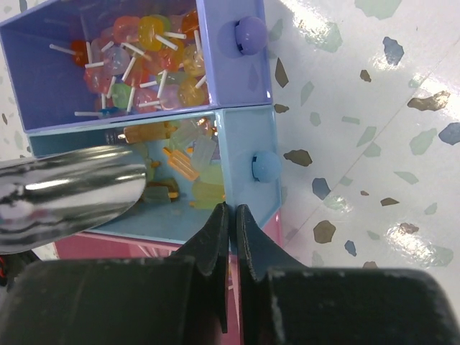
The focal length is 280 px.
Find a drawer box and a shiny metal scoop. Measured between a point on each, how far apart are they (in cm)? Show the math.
Drawer box: pixel (50, 88), depth ≈ 21.9 cm
Shiny metal scoop: pixel (56, 197), depth ≈ 17.5 cm
Gap across the image ≈ 8.9 cm
Depth gap = 21.9 − 17.5 = 4.4 cm
Distance = √(gap across the image² + depth gap²) = √(8.9² + 4.4²) = 9.9 cm
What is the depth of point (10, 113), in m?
0.336
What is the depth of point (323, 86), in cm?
17.7
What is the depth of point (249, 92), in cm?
15.8
